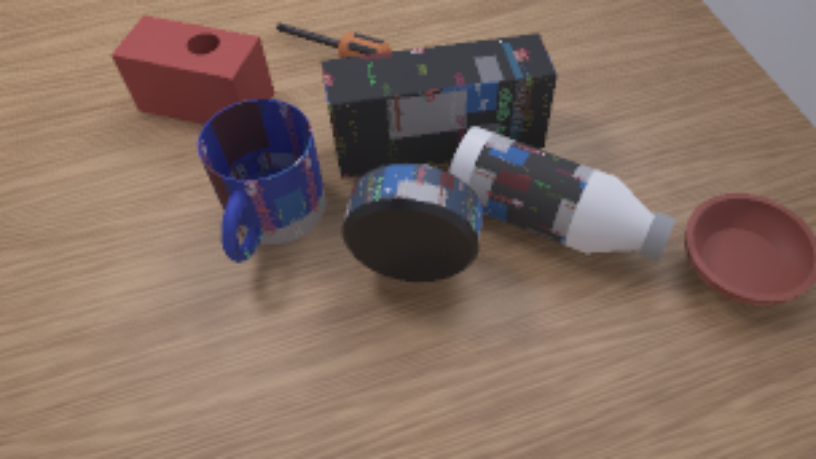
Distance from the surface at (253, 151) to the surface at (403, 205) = 16.1cm
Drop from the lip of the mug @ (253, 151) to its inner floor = 6.5cm
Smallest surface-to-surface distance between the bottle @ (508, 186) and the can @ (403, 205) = 1.8cm
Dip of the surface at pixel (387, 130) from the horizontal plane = 90 degrees
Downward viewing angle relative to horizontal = 53 degrees
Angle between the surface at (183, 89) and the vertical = 0 degrees
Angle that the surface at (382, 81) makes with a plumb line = 89 degrees
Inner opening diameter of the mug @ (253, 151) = 7.0cm
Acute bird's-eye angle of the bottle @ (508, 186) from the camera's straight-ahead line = 59 degrees
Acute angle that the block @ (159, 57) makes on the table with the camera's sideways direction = 17 degrees
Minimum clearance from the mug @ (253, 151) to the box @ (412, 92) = 1.5cm
